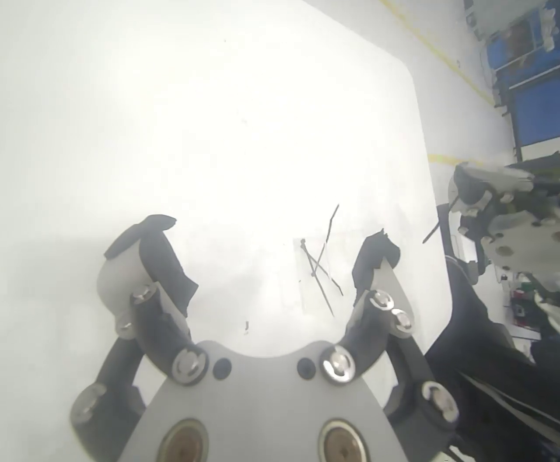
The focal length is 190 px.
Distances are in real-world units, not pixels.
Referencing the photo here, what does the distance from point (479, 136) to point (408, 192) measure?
16.034ft

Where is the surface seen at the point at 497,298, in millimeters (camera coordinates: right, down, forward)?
(3926, 1186, 3356)

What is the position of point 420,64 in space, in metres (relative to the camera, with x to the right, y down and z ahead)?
(1.775, -1.941, 2.290)

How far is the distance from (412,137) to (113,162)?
0.541m

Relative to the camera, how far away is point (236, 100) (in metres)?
0.206

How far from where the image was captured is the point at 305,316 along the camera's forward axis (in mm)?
230

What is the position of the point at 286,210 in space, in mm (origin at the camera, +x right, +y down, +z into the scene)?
(20, -23, 229)

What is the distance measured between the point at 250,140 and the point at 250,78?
71 mm

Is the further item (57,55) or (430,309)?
(430,309)

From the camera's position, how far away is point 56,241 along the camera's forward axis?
12.5 cm

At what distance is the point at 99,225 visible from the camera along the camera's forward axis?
138 millimetres

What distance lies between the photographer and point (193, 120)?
0.589ft

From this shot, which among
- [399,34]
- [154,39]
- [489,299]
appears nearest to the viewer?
[154,39]

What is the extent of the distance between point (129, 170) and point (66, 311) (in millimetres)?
103

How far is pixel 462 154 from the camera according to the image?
290.3 centimetres

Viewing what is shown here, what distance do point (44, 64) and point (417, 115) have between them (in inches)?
24.02

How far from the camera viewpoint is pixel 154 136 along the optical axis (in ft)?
0.529

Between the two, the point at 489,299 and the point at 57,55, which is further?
the point at 489,299

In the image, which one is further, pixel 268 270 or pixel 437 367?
pixel 437 367

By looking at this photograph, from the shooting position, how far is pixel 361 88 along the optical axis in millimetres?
339

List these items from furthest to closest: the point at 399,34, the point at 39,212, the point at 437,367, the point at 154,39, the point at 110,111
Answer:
the point at 399,34 > the point at 437,367 > the point at 154,39 > the point at 110,111 > the point at 39,212

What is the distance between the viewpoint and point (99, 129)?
0.468ft

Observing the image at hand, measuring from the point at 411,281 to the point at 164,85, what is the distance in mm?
477
